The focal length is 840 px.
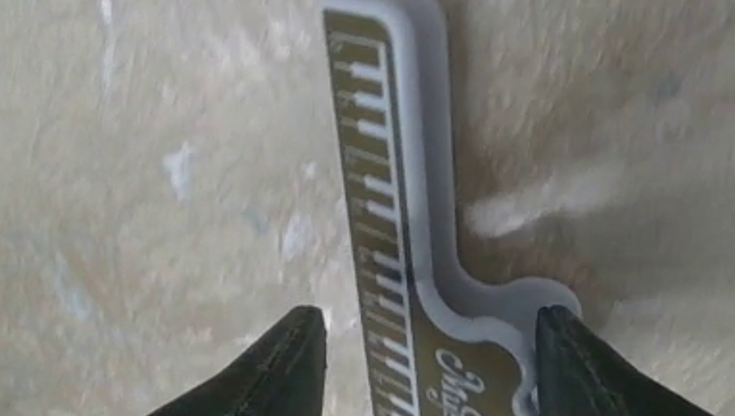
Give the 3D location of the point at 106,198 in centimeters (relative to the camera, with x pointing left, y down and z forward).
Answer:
(5.7, -0.2, 18.7)

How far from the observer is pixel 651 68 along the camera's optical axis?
0.13m

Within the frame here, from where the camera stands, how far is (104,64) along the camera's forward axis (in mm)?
170

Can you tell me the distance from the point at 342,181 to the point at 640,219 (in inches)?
2.08

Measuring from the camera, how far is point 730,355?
0.482ft

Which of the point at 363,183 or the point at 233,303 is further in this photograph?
the point at 233,303

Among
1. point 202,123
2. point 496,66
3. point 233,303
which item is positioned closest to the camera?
point 496,66

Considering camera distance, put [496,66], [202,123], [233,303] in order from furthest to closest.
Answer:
1. [233,303]
2. [202,123]
3. [496,66]

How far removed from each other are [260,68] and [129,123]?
0.04 m

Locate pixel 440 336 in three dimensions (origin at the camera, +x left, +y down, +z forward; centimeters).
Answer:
(-1.3, 2.3, 15.1)

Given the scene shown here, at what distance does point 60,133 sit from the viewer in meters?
0.18

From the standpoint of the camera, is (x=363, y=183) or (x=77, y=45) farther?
(x=77, y=45)

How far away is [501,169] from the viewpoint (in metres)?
0.15

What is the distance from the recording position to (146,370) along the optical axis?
0.21m

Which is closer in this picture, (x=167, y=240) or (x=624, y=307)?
(x=624, y=307)

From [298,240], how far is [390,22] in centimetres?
5.8

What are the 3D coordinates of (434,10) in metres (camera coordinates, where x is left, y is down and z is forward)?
(-0.011, -0.032, 0.135)

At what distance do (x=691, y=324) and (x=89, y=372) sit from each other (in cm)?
15.0

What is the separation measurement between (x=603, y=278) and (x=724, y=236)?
23 millimetres

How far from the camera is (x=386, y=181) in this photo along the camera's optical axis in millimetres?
143

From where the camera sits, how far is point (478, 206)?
15.3 centimetres

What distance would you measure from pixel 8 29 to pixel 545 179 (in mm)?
112

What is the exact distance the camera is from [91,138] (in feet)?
0.59
